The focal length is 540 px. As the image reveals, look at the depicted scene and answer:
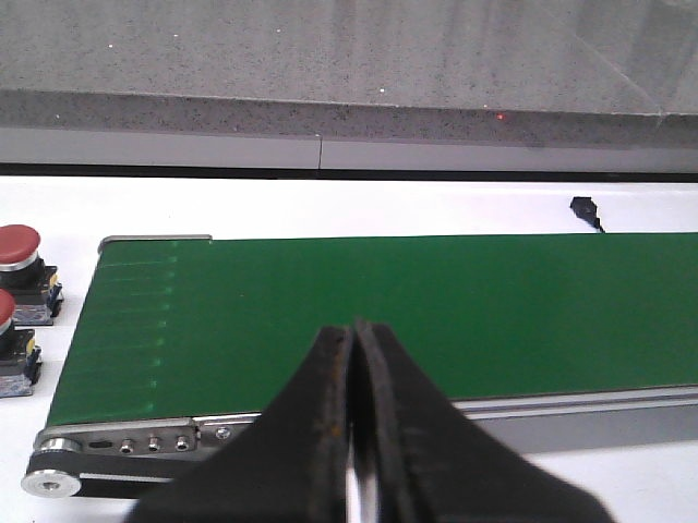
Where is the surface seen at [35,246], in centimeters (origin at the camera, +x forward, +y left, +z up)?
(38.4, 22.3, -0.5)

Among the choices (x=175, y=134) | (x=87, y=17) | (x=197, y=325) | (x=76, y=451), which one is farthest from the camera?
(x=87, y=17)

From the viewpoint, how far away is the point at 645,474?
1.226 ft

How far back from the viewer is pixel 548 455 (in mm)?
378

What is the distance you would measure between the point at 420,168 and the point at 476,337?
0.303 m

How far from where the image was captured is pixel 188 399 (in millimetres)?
306

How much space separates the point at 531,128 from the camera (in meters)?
0.594

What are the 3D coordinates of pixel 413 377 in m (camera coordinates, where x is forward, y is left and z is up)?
(0.087, -0.010, -0.022)

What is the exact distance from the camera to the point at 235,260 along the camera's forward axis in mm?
396

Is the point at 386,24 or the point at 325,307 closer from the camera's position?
the point at 325,307

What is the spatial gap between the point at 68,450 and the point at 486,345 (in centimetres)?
25.0

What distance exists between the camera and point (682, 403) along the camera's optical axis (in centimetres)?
35.1

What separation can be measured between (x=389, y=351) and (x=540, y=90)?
59.1 cm

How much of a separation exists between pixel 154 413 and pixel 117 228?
26.5cm

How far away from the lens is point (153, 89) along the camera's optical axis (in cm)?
52.7

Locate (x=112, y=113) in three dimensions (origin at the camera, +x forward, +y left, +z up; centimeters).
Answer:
(53.0, 23.2, 12.3)

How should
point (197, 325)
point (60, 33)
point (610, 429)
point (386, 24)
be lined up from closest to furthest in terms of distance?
point (197, 325), point (610, 429), point (60, 33), point (386, 24)

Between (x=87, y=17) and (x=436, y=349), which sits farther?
(x=87, y=17)

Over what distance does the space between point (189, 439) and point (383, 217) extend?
12.76 inches

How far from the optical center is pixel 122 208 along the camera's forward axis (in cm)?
53.4

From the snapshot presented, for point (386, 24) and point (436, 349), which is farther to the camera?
point (386, 24)

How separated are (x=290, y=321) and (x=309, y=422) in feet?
0.942

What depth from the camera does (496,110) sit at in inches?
22.58
